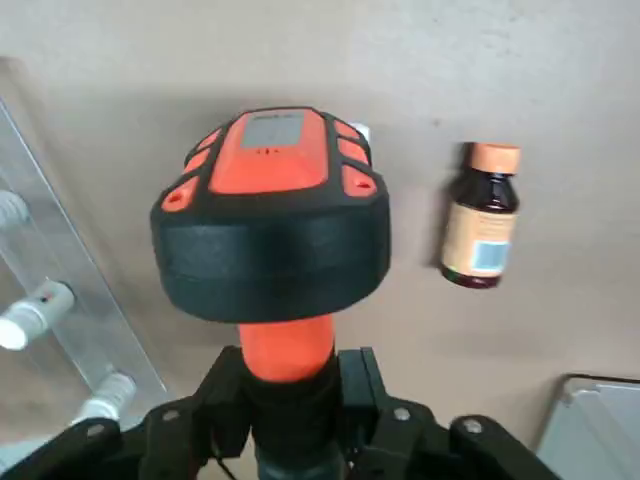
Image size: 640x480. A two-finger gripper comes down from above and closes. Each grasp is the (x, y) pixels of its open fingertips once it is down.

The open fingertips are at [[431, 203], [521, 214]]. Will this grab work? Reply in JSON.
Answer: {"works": true}

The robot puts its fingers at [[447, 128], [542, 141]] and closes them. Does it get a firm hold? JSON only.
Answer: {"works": false, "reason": "off_balance"}

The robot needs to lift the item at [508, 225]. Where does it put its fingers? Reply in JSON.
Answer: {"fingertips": [[433, 207], [517, 215]]}

